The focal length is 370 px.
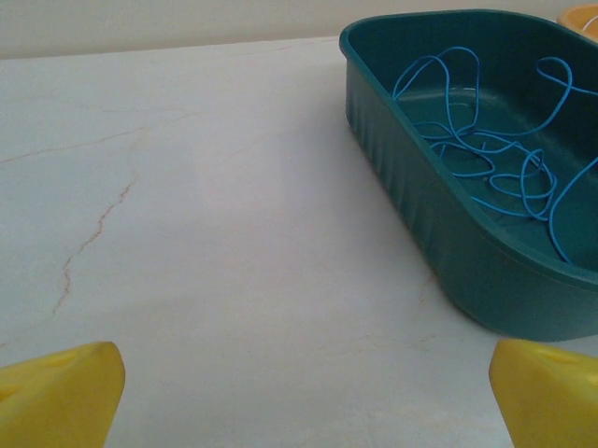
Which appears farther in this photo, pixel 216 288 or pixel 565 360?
pixel 216 288

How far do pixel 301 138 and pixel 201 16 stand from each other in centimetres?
21.3

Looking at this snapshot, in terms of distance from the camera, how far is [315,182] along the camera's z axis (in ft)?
0.792

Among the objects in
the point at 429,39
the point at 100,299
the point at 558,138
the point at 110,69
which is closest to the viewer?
the point at 100,299

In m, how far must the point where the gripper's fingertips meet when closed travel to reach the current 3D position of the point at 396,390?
0.080

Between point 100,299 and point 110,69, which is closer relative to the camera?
point 100,299

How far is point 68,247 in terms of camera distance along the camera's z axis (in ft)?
0.669

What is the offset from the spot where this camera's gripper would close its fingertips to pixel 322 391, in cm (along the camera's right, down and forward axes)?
(0.8, 3.5, 5.9)

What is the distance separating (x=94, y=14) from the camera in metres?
0.360

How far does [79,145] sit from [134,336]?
172 mm

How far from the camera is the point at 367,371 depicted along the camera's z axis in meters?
0.159

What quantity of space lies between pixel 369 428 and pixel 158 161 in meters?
0.210

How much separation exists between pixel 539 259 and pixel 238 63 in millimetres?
325

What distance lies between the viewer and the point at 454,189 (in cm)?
14.2

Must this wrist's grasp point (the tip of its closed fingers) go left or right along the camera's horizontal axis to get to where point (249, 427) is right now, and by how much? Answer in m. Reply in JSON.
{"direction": "left", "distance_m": 0.021}

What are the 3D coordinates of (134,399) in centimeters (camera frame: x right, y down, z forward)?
(-6.8, 7.3, 15.0)

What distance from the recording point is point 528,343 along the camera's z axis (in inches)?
3.38

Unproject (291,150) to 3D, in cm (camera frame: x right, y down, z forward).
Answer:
(-0.6, -5.2, 26.5)

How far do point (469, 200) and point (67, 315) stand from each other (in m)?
0.188

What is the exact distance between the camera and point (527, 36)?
0.898ft

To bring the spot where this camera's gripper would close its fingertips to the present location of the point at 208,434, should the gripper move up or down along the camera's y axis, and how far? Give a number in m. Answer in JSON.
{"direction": "down", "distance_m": 0.047}

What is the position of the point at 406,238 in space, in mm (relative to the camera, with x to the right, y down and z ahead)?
(61, 9, 210)

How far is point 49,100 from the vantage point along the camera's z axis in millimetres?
312

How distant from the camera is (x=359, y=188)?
0.781 feet

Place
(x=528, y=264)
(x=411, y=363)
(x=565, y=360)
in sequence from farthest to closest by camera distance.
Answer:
1. (x=411, y=363)
2. (x=528, y=264)
3. (x=565, y=360)

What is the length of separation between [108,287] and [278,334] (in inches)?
3.59
